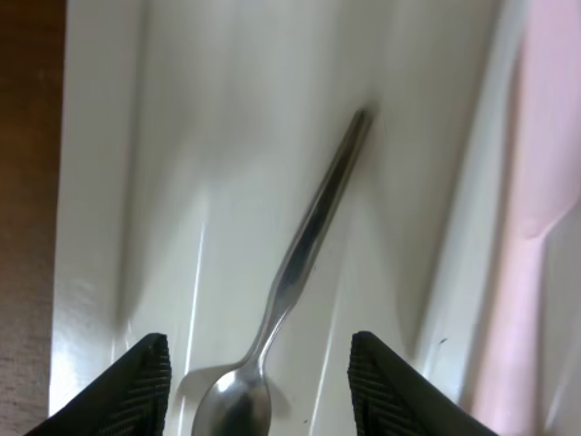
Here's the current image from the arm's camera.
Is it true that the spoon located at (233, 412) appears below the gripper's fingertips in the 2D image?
yes
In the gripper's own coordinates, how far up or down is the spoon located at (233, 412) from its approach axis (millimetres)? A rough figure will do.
down 62
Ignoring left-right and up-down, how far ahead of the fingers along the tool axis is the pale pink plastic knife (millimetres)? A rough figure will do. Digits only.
51
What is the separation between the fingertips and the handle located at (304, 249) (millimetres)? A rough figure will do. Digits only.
50
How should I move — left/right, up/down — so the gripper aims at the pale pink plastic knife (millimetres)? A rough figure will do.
right 89 and up 36
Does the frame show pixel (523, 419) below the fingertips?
yes
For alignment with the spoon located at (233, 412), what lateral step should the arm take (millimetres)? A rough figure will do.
left 10
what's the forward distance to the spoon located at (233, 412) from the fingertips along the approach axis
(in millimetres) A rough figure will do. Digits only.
32
